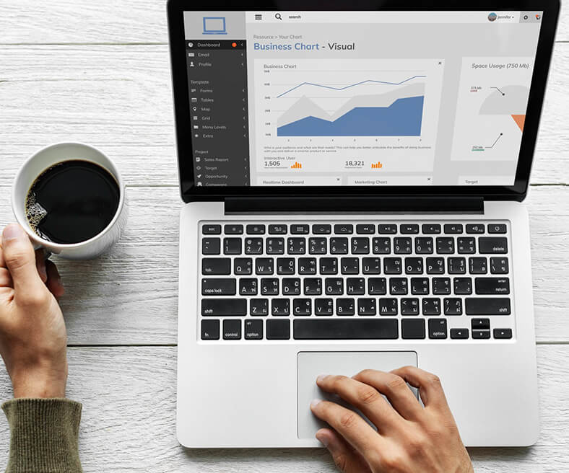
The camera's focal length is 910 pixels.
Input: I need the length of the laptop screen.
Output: Roughly 28.0 cm.
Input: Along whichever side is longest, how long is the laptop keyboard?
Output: Roughly 27.1 cm.
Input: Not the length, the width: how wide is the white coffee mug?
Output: Roughly 9.4 cm.
